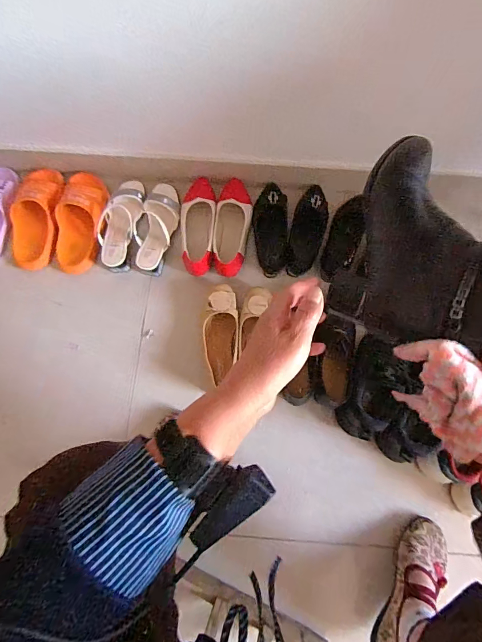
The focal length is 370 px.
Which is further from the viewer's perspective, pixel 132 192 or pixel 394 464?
pixel 132 192

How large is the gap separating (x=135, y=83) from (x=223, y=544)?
4.590ft

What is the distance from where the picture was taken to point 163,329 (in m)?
0.876

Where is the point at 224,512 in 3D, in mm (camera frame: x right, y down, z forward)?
(-12, 147, 310)

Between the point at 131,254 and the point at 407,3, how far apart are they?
97.3cm

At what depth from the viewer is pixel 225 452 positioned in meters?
0.320

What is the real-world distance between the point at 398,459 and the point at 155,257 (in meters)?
0.649

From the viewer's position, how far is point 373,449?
778 mm

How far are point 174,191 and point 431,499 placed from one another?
2.843ft

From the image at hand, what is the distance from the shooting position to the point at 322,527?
2.569ft

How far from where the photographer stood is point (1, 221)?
2.897 ft

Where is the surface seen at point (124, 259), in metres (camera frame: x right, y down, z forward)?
(-0.267, -0.147, 0.857)

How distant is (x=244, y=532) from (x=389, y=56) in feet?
4.188

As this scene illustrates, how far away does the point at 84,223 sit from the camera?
0.859 m

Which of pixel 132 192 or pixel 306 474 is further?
pixel 132 192

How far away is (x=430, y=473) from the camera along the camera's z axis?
743mm

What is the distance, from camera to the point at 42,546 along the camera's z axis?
307 mm

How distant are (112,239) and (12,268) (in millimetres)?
257

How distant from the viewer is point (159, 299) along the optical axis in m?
0.881

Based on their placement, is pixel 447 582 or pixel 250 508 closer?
pixel 250 508

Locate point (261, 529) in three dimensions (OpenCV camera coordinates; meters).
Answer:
(0.043, 0.405, 0.786)

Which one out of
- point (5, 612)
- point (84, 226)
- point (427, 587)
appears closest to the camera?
point (5, 612)

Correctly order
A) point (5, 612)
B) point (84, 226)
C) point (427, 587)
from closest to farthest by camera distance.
point (5, 612), point (427, 587), point (84, 226)
